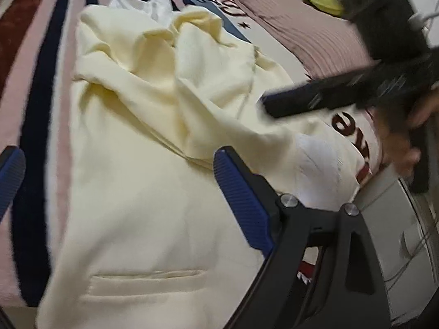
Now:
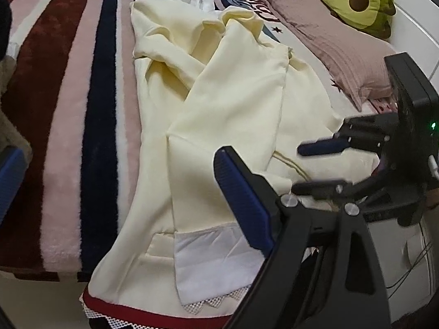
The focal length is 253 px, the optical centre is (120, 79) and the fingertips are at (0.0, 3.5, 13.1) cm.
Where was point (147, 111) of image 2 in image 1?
[78, 144]
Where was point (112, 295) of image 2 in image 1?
out of view
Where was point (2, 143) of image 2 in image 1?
out of view
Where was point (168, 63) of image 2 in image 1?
[106, 86]
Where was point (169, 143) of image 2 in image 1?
[106, 177]
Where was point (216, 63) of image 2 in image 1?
[166, 75]
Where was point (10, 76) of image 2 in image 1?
out of view
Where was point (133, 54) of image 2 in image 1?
[72, 76]
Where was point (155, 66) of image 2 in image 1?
[93, 89]
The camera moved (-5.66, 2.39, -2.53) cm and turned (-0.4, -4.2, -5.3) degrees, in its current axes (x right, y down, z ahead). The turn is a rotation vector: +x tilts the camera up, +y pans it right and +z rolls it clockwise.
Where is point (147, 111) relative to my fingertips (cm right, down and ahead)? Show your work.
Match in image 1: (78, 144)
Lens distortion: small
Without the rotation = (78, 144) rotated by (0.4, 4.2, 5.3) degrees = (91, 138)
Disparity in x = 91 - 147 = -56 px
Pixels from centre = 91 - 120 = -29 px
Depth = (focal length · move right - pixels from centre · move ahead) / disparity = (253 · (-5.66) - (-29) · (-2.53)) / (-56) = (-1431.98 - 73.37) / (-56) = -1505.35 / (-56) = 26.9 cm
Right of the camera = (x - centre x) · depth / focal length = (147 - 120) · 26.9 / 253 = 2.9 cm
Down from the camera = (y - centre y) · depth / focal length = (111 - 79) · 26.9 / 253 = 3.4 cm
Offset = (right, down, depth) - fingertips = (2.9, 3.4, 26.9) - (0.0, 3.5, 13.1) = (2.9, -0.1, 13.8) cm
If I closed now, would that point be between the fingertips? no
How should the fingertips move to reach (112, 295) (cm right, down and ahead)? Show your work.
Match in image 1: out of view, so can't triangulate
Estimated depth ≈ 15.0 cm
Right of the camera ≈ -0.7 cm
Down from the camera ≈ 17.8 cm
Offset = (right, down, depth) - fingertips = (-0.7, 17.8, 15.0) - (0.0, 3.5, 13.1) = (-0.7, 14.3, 1.9) cm
If I closed now, would that point be between the fingertips? no
